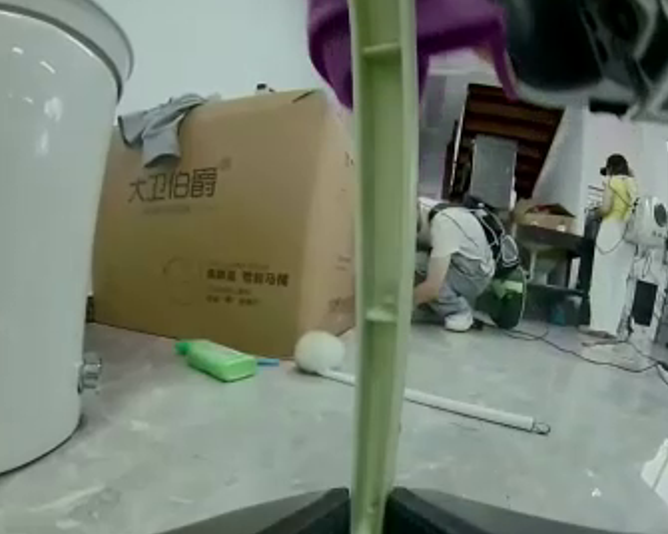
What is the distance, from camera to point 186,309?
749 millimetres

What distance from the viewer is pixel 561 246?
227.8 centimetres

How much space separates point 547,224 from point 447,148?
195.9 centimetres

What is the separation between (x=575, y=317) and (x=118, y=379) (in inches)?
125.85

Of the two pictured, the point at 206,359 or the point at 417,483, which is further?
the point at 206,359

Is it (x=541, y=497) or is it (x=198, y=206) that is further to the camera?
(x=198, y=206)

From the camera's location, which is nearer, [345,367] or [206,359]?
[206,359]

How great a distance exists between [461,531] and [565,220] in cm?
338.9

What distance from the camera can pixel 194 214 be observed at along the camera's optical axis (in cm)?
74.5

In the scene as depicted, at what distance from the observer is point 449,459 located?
30.0 centimetres

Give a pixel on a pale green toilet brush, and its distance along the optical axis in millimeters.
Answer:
[371, 232], 86 millimeters

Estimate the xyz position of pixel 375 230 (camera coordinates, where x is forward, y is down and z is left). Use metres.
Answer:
(0.086, -0.011, -0.012)

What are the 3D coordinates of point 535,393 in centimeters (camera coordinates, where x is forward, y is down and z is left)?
(53.5, 26.3, -44.9)

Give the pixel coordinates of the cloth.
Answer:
(427, 2)

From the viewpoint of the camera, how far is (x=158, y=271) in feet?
2.555

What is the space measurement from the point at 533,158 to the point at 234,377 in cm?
462.0

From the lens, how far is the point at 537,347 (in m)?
1.060

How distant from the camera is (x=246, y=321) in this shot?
69.8cm

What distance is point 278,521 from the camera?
6.3 cm
